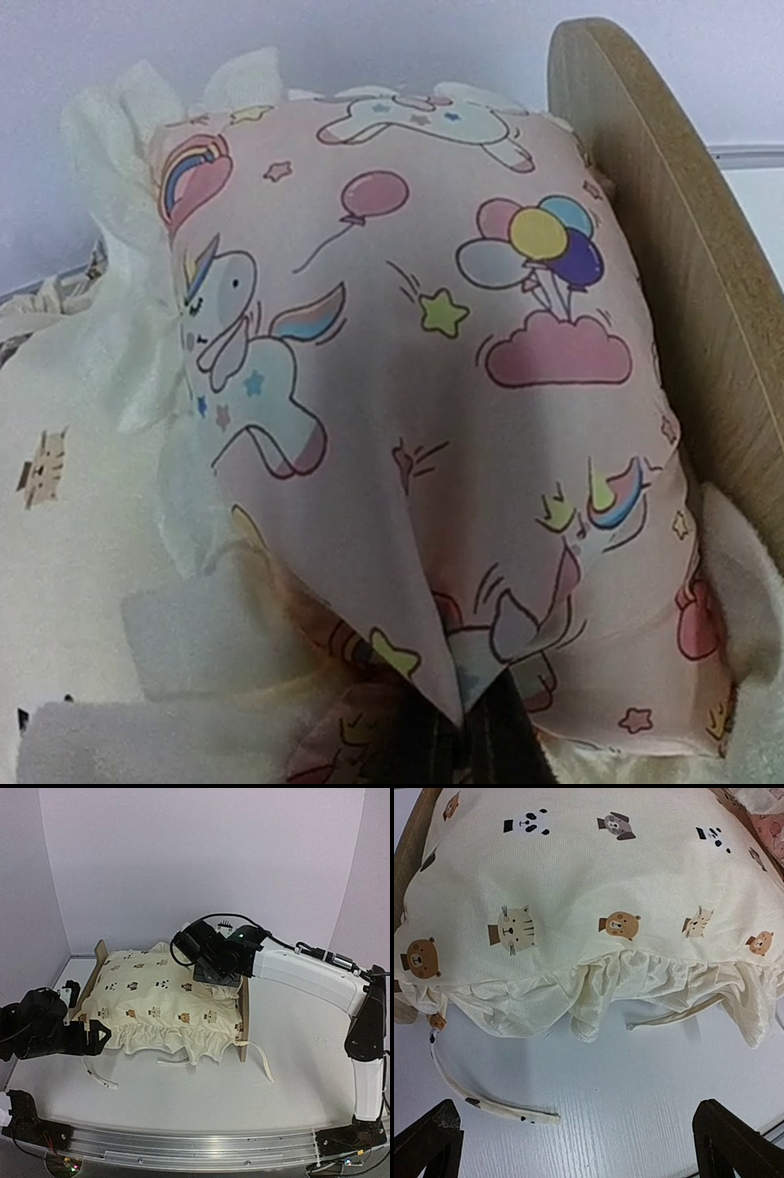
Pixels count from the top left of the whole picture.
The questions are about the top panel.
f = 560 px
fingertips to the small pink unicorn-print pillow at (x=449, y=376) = 0.3 cm left; 4.9 cm up; 2.5 cm forward.
